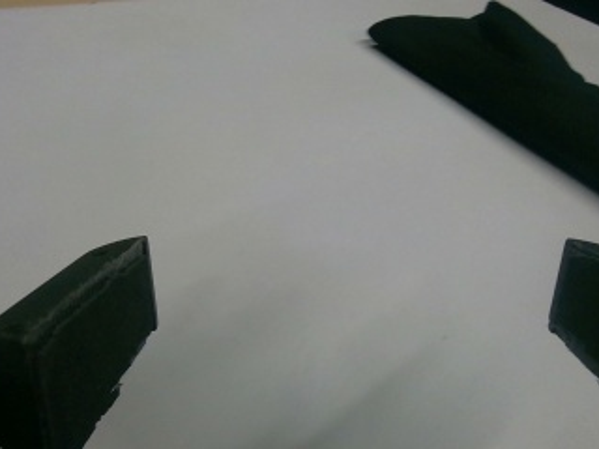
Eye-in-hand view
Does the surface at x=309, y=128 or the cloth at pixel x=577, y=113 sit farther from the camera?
The cloth at pixel x=577, y=113
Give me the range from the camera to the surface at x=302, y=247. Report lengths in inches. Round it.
8 inches
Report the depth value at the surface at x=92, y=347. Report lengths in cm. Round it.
7 centimeters
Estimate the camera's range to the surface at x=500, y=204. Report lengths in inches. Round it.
10 inches
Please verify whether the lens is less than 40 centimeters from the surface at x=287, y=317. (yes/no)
Yes
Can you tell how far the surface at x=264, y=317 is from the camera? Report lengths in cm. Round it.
17 centimeters
